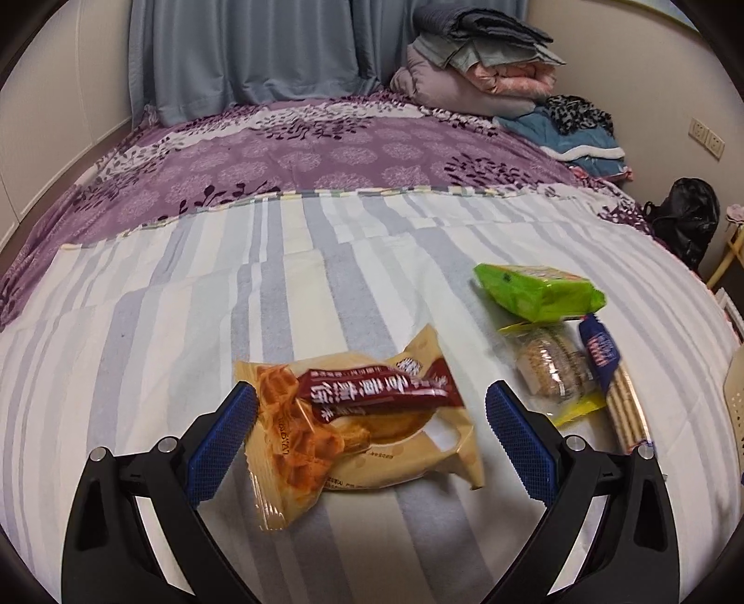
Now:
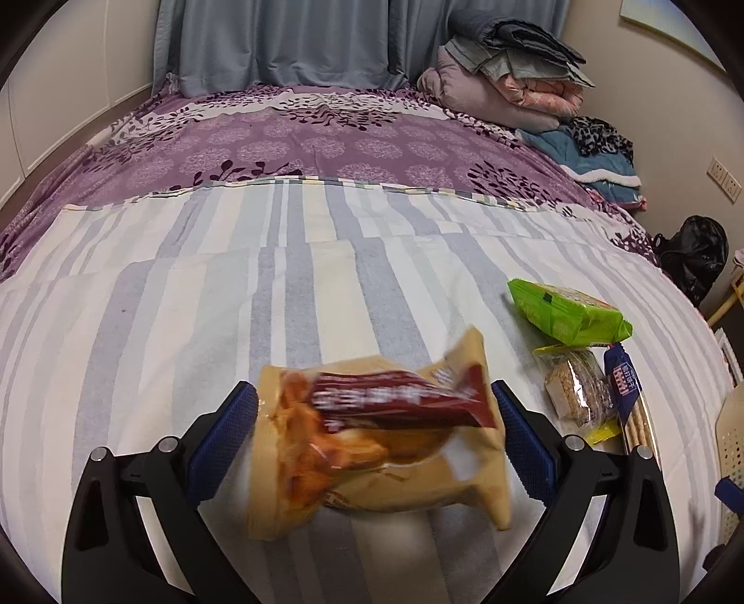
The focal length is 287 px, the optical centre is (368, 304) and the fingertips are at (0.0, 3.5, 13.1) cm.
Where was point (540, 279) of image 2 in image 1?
[512, 261]
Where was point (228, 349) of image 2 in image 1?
[212, 358]
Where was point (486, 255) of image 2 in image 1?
[455, 245]
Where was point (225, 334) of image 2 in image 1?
[210, 346]
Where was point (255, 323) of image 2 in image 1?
[235, 333]
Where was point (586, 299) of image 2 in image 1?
[554, 274]
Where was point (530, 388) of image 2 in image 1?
[501, 368]
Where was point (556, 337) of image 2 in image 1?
[522, 314]
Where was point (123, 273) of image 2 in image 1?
[120, 303]
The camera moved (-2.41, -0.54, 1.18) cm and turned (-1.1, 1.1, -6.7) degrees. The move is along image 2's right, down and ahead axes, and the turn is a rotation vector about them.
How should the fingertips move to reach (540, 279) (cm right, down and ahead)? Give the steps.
Same point in image 1: (512, 261)
Lens distortion: too large to triangulate
Depth ≈ 22.0 cm
Right of the camera ≈ 15.2 cm
Down from the camera ≈ -2.2 cm
Offset = (right, down, depth) − fingertips = (15.2, -2.2, 22.0) − (0.0, 3.5, 13.1) = (15.2, -5.7, 8.9) cm
Between the fingers? no
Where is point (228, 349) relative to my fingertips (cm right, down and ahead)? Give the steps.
Same point in image 1: (212, 358)
Lens distortion: too large to triangulate
Depth ≈ 13.8 cm
Right of the camera ≈ -7.5 cm
Down from the camera ≈ 2.4 cm
Offset = (right, down, depth) − fingertips = (-7.5, 2.4, 13.8) − (0.0, 3.5, 13.1) = (-7.5, -1.1, 0.7) cm
Between the fingers? no
